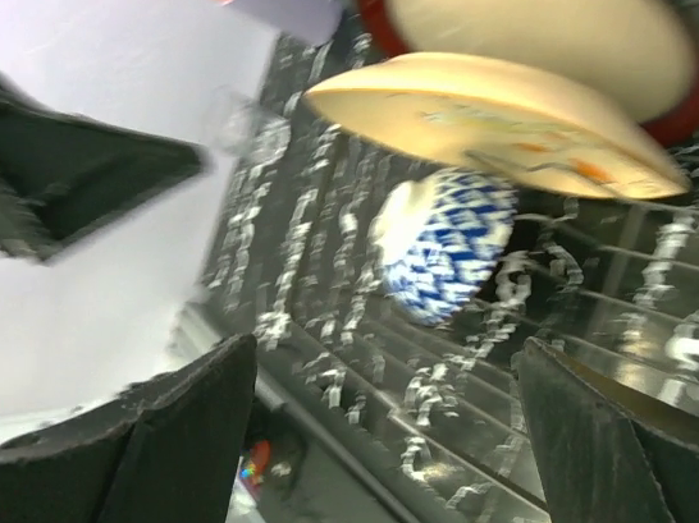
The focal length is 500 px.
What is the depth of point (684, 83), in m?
0.24
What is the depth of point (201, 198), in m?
0.76
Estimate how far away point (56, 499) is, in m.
0.06
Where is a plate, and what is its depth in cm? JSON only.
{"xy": [508, 101], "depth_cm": 17.9}
